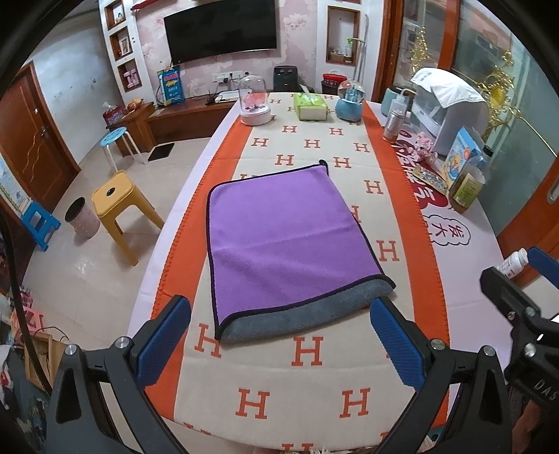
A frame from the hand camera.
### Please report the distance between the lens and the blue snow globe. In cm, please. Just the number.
60.6

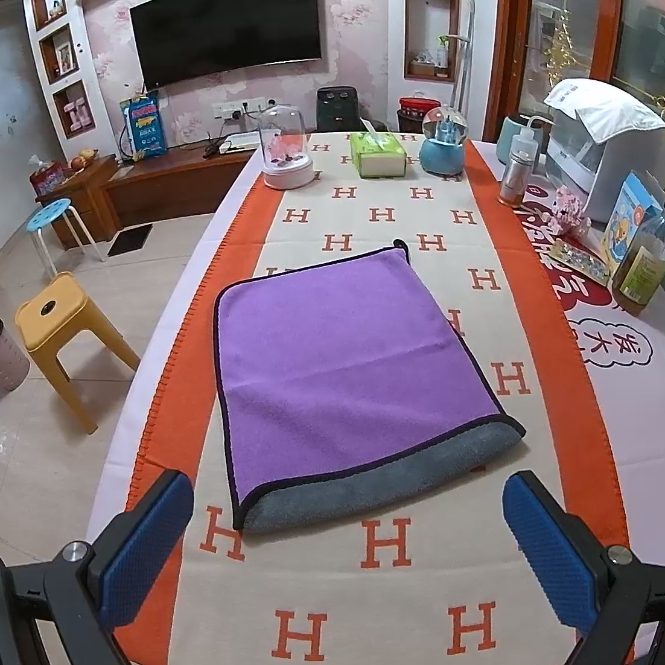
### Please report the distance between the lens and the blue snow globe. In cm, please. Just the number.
65.9

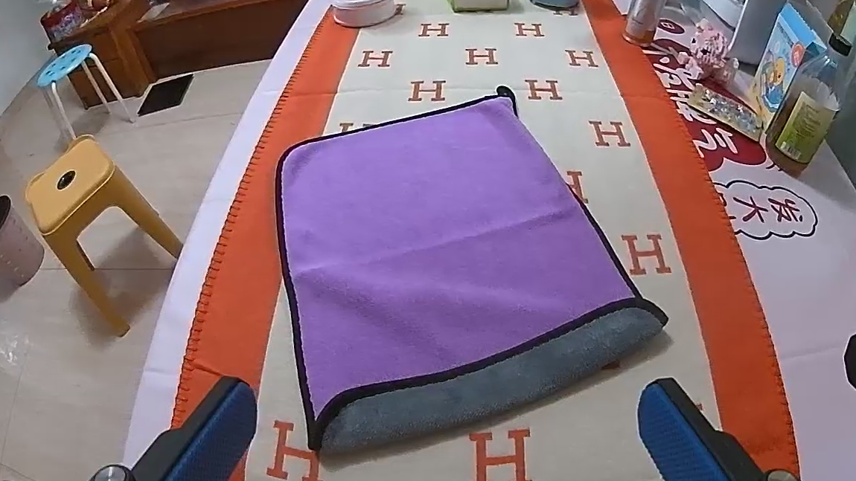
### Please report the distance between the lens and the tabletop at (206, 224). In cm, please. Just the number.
43.8

